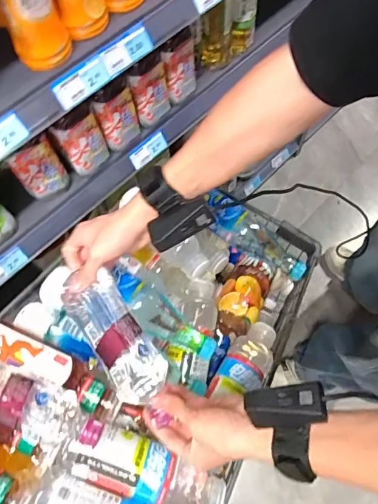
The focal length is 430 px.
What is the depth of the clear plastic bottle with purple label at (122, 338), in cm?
49.9
